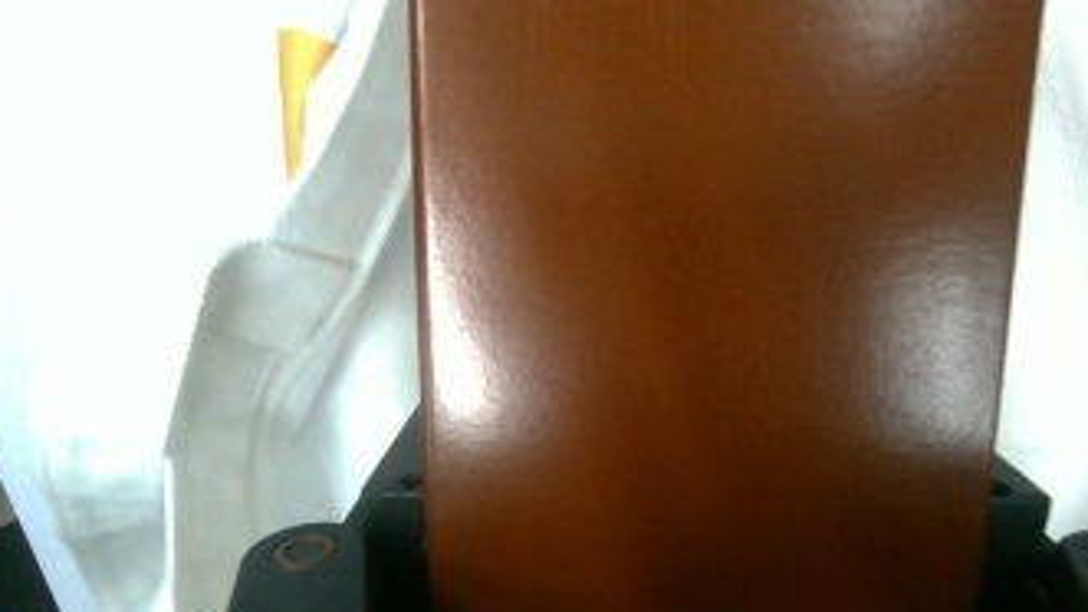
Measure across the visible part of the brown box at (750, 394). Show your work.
Physical span ≈ 5.4 cm
Edge pixels: (425, 394), (997, 394)
Span in the image = 997 - 425 = 572 px
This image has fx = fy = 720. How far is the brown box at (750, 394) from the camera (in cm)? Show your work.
Depth = focal length · physical span / span in the image = 720 · 5.4 / 572 = 6.8 cm
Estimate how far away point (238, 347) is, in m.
0.15
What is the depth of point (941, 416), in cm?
6.8
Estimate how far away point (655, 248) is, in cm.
6.6
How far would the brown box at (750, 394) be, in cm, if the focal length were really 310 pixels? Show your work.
Depth = focal length · physical span / span in the image = 310 · 5.4 / 572 = 2.9 cm
